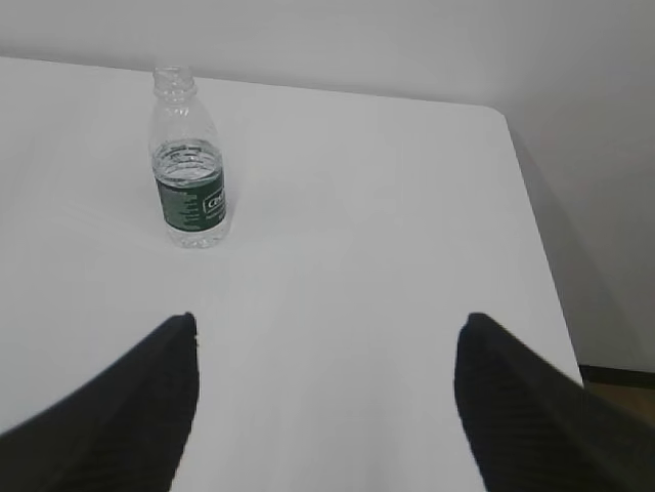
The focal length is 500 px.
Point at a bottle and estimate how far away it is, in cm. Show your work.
Position in the image: (185, 154)
Endpoints: (151, 162), (219, 151)
Apparent size = √((219 − 151)² + (162 − 151)²) = 69 px
Physical size ≈ 5.7 cm
Depth = focal length × physical size / apparent size = 500 × 5.7 / 69 = 41.3 cm
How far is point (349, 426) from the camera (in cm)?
37.0
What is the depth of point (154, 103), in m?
0.64
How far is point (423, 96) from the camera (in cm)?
72.3
